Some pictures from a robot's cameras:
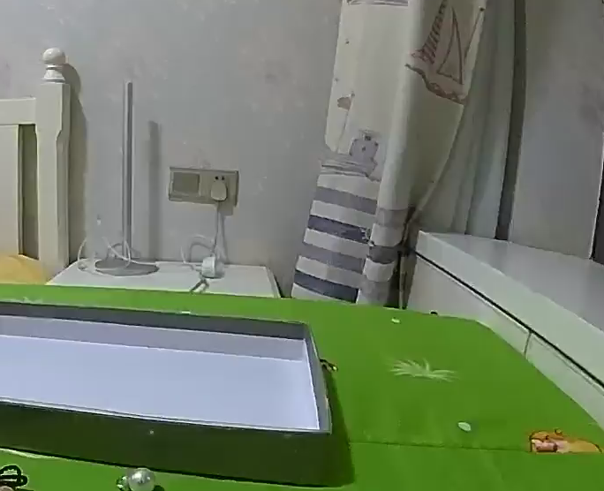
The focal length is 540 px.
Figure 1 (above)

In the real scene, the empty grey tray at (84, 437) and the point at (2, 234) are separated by one hundred twenty-four centimetres, point to point.
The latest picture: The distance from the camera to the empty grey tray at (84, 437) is twenty-five centimetres.
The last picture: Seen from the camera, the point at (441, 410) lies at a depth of thirty-eight centimetres.
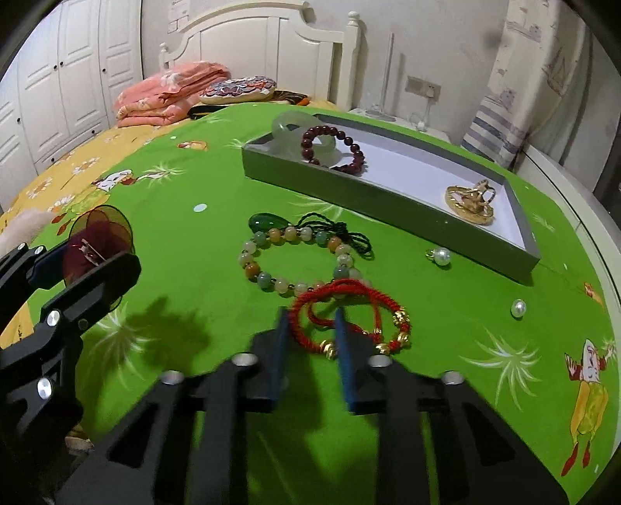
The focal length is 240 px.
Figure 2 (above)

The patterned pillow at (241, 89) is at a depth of eighty-two centimetres.
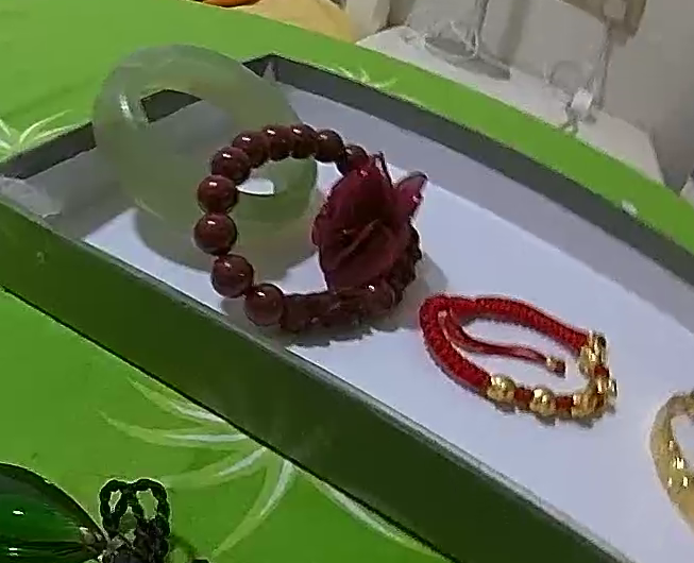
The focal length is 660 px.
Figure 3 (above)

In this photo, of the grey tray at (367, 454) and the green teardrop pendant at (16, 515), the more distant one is the grey tray.
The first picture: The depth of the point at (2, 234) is one hundred twenty-eight centimetres.
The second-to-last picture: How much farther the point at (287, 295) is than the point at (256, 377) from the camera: seven centimetres.
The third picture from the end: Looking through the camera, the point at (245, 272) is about one hundred thirty-four centimetres away.
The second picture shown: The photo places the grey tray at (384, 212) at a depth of eighteen centimetres.
